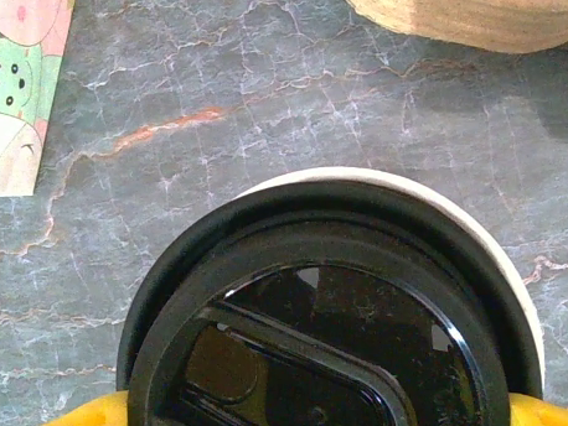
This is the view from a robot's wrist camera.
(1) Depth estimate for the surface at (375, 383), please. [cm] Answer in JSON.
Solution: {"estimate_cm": 8.2}
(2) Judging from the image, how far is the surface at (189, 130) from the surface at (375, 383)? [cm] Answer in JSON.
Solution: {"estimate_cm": 17.0}
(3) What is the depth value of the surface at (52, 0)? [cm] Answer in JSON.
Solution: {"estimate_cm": 22.1}
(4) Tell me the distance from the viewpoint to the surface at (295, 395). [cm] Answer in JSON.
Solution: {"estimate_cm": 8.8}
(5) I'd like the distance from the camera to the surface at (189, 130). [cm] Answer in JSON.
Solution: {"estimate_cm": 22.7}
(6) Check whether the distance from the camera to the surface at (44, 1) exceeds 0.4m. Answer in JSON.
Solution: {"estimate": false}
